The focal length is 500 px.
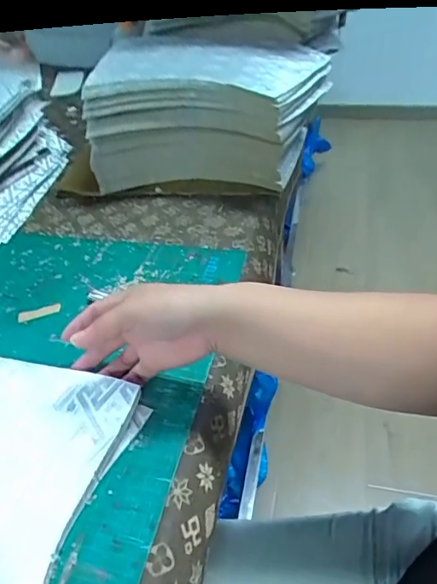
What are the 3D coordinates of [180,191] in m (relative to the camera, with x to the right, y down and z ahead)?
(-0.053, -0.140, 0.699)

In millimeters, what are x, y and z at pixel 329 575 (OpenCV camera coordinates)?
(98, 252, 439)

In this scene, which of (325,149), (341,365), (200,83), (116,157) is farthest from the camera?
(325,149)

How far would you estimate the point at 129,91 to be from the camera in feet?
2.022

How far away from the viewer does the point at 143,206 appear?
0.691 metres

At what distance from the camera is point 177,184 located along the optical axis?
0.697 metres

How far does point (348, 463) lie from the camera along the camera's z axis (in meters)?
1.207

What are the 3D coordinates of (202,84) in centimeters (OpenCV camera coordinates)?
(-1.9, -24.9, 60.0)

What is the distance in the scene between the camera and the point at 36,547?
0.344m

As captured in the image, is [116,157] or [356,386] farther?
[116,157]

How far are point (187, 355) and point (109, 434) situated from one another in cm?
8.7

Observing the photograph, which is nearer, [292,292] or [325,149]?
[292,292]

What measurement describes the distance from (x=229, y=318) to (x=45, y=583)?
21.9 cm

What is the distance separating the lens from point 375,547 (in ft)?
1.504

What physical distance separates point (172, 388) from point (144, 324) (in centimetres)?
9.1

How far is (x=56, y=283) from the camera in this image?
57.1 cm

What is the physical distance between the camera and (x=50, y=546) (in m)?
0.343

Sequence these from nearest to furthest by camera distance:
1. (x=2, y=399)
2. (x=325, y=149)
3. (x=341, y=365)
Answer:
(x=341, y=365) → (x=2, y=399) → (x=325, y=149)

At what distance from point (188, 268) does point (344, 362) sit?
0.240m

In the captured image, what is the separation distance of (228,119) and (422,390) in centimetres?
38.9

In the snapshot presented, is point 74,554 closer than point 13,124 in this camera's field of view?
Yes

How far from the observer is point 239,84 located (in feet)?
1.912

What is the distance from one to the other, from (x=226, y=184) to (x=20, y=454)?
442 mm
